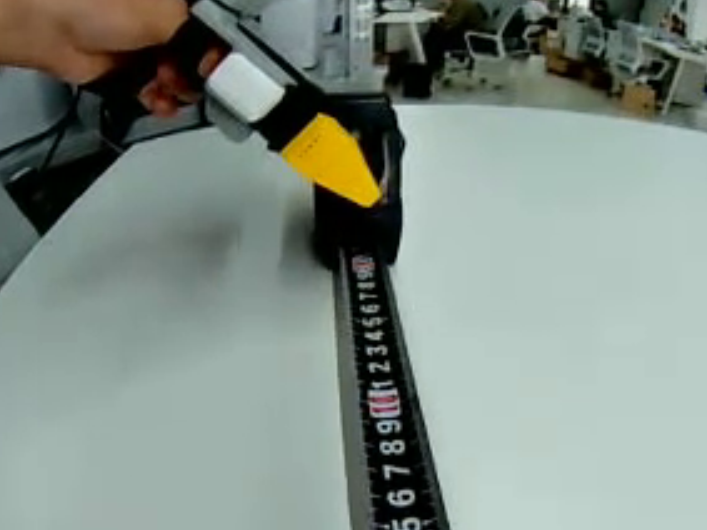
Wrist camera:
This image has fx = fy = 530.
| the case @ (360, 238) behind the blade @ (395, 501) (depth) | 12.9 cm |
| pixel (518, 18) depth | 449.6 cm |
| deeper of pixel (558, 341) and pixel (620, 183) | pixel (620, 183) |
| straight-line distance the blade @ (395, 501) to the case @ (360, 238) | 15.2 cm |
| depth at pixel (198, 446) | 18.0 cm |
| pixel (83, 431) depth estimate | 19.1 cm |
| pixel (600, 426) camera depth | 17.6 cm |
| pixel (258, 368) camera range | 21.6 cm |
